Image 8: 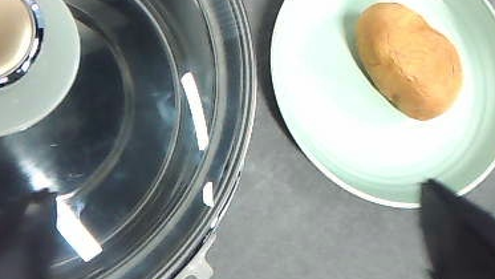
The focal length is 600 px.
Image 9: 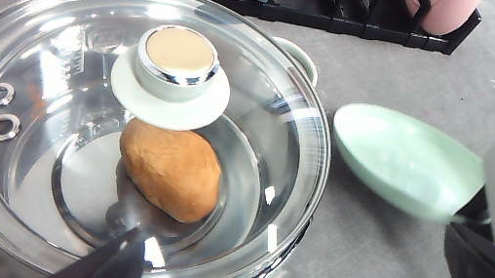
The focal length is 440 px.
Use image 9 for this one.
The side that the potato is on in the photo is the left.
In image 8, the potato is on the right.
